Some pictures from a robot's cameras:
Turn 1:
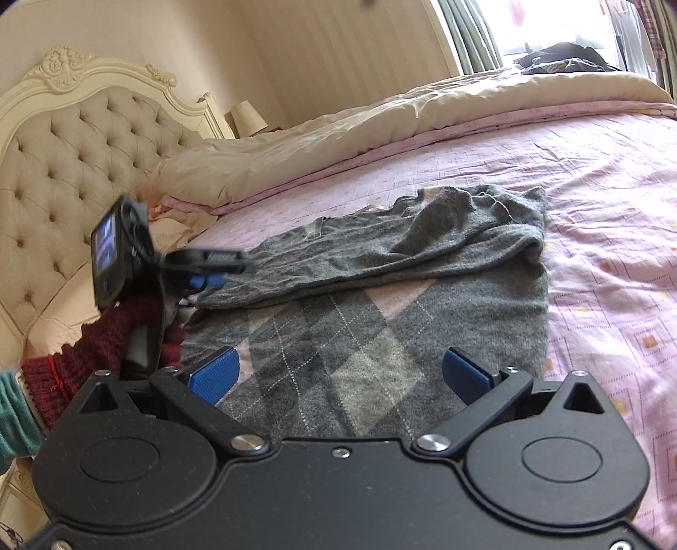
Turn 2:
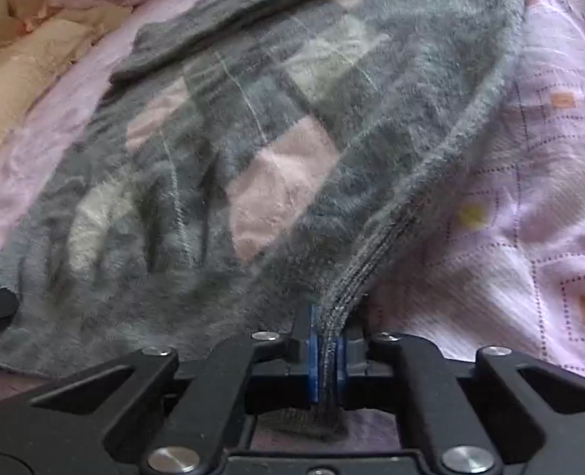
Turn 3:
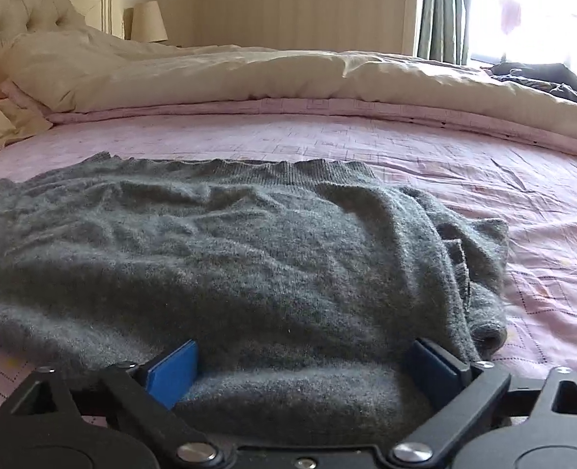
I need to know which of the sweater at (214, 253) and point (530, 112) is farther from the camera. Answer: Point (530, 112).
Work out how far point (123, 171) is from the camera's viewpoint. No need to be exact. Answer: 320 mm.
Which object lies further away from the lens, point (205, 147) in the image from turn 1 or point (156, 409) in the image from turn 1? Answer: Point (205, 147) in the image from turn 1.
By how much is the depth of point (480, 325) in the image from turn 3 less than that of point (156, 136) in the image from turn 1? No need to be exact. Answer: 1016 mm.
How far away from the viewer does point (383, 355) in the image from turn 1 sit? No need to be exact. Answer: 219 mm.
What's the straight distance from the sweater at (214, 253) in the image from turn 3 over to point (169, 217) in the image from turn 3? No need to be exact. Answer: 61 mm.
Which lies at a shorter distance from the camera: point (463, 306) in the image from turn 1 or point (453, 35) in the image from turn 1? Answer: Point (463, 306) in the image from turn 1.
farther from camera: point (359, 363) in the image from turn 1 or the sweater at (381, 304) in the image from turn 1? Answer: The sweater at (381, 304) in the image from turn 1.
